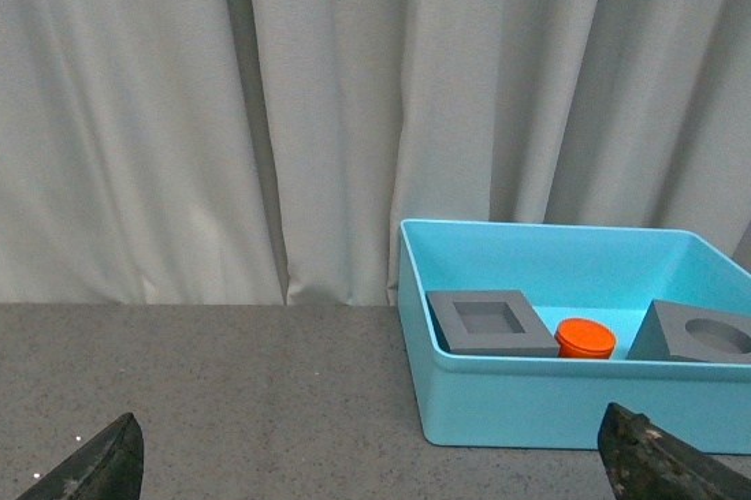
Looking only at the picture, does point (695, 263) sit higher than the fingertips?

yes

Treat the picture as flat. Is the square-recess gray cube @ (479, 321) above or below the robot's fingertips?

above

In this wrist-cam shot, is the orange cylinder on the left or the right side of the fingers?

right

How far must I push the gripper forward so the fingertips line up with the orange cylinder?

about 30.2 cm

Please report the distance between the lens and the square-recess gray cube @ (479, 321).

about 47.6 cm

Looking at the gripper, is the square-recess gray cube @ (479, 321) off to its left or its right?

right

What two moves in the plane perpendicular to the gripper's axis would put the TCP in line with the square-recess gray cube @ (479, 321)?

right by 13.6 cm, then down by 16.8 cm

